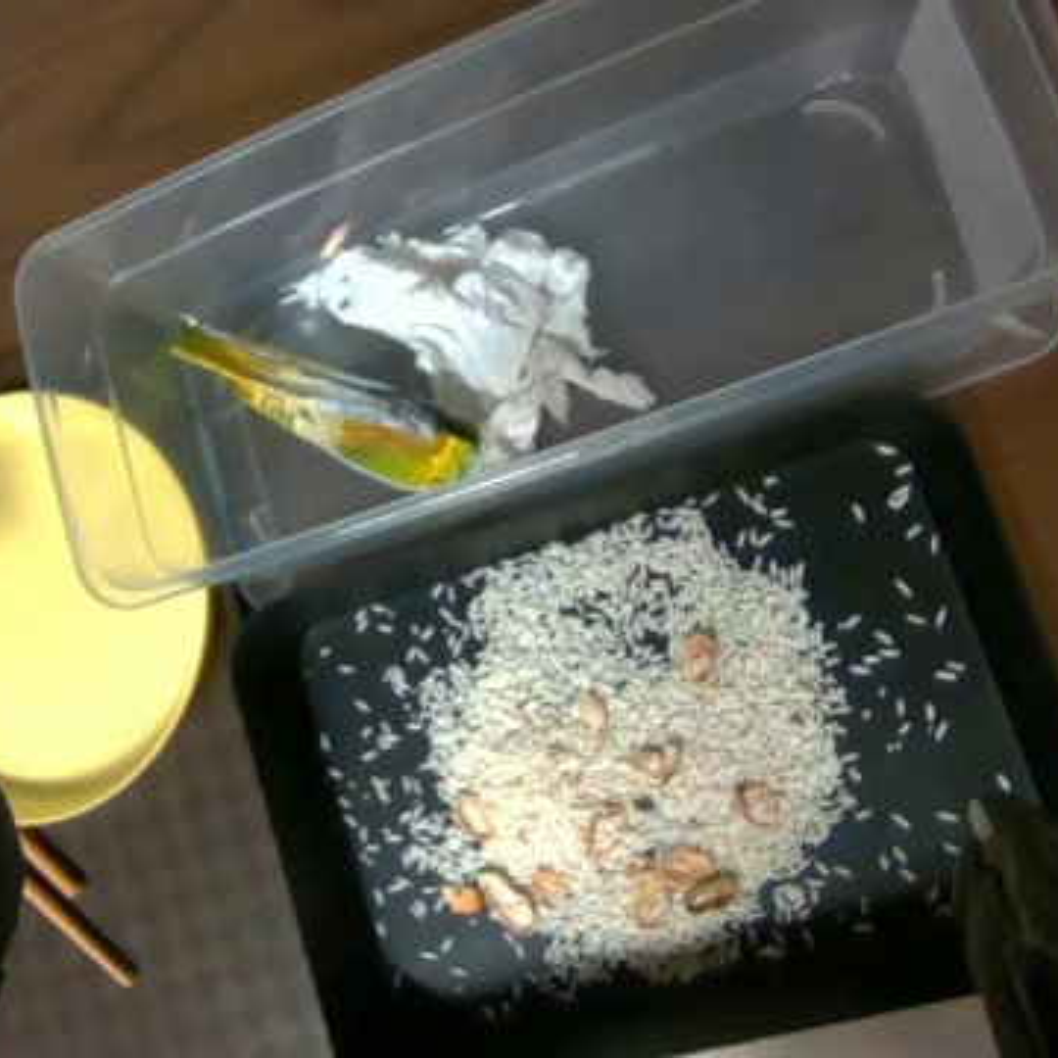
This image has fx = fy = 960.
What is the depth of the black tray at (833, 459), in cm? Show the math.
Real size ≈ 28.4 cm
Opposite edges: (290, 877), (1044, 659)
Size in the image = sqrt((1044 - 290)^2 + (877 - 659)^2) = 785 px
Distance from the camera = focal length * real size / size in the image = 960 * 28.4 / 785 = 34.7 cm
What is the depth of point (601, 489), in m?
0.366
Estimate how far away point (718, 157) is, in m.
0.367
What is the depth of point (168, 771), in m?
0.406
